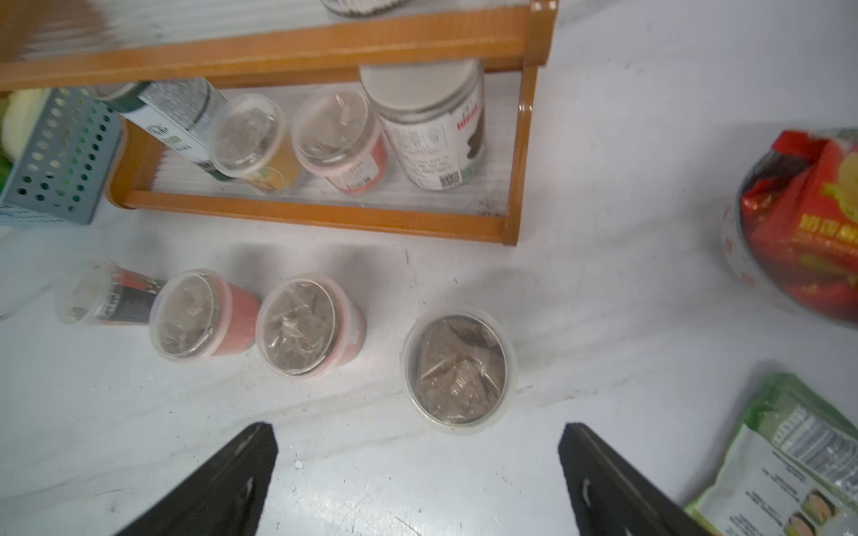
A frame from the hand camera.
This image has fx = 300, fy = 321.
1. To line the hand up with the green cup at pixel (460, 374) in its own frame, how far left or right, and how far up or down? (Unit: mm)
Right 27 millimetres, down 57 millimetres.
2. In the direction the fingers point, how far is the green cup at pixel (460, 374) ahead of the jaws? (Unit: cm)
8.4 centimetres.
